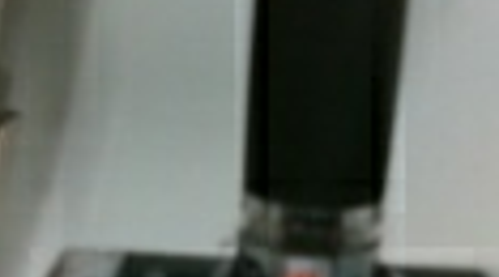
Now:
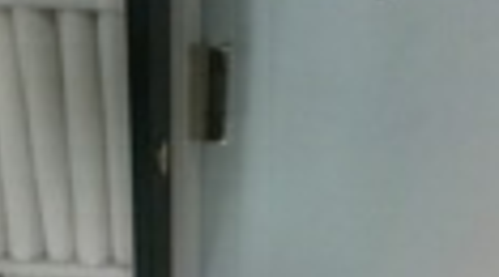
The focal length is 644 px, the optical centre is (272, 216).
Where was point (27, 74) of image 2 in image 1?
out of view
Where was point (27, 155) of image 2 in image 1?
out of view
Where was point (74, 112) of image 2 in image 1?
out of view
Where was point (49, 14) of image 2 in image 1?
out of view
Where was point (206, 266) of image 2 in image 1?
out of view
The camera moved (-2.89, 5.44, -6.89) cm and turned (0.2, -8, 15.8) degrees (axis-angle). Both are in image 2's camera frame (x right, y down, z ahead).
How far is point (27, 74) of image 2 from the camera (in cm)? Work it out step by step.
Match in image 1: out of view, so can't triangulate
Depth by eye ~ 17.9 cm
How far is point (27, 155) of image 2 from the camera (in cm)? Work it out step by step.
Match in image 1: out of view, so can't triangulate
Depth by eye ~ 18.9 cm
